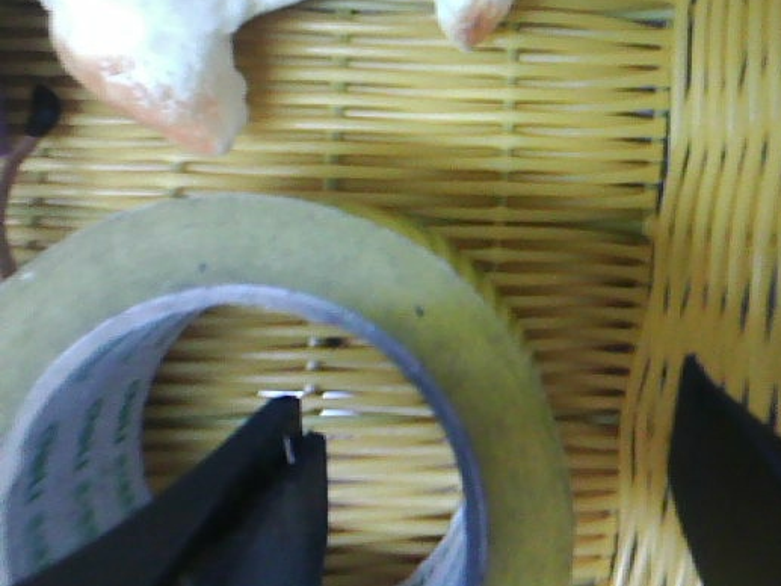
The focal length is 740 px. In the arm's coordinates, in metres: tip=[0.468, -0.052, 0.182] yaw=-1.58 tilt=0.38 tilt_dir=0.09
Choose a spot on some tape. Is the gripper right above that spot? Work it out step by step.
Tape: pixel (92, 314)
Going straight down, the gripper lands at: (498, 436)
Offset right in the image ~ -0.065 m
Offset up in the image ~ 0.021 m
Image right, in the arm's axes = (cos(yaw), sin(yaw)) = (cos(-1.58), sin(-1.58)) = (-0.009, -1.000)
Image up, in the arm's axes = (-sin(yaw), cos(yaw)) = (1.000, -0.009)
Move = offset right * image right + offset up * image up = -0.065 * (-0.009, -1.000) + 0.021 * (1.000, -0.009) = (0.022, 0.065) m
Target = tip + move = (0.468, -0.052) + (0.022, 0.065) = (0.490, 0.013) m
Length of the move = sqrt(0.022**2 + 0.065**2) = 0.069 m
Lined up (within 0.02 m)? 0.069 >= 0.02, so no
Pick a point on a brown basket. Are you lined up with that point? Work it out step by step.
Brown basket: pixel (680, 159)
Going straight down, the gripper lands at: (498, 436)
Offset right in the image ~ 0.041 m
Offset up in the image ~ 0.050 m
Image right, in the arm's axes = (cos(yaw), sin(yaw)) = (cos(-1.58), sin(-1.58)) = (-0.009, -1.000)
Image up, in the arm's axes = (-sin(yaw), cos(yaw)) = (1.000, -0.009)
Move = offset right * image right + offset up * image up = 0.041 * (-0.009, -1.000) + 0.050 * (1.000, -0.009) = (0.050, -0.041) m
Target = tip + move = (0.468, -0.052) + (0.050, -0.041) = (0.518, -0.093) m
Length of the move = sqrt(0.050**2 + (-0.041)**2) = 0.065 m
Lined up (within 0.02 m)? 0.065 >= 0.02, so no
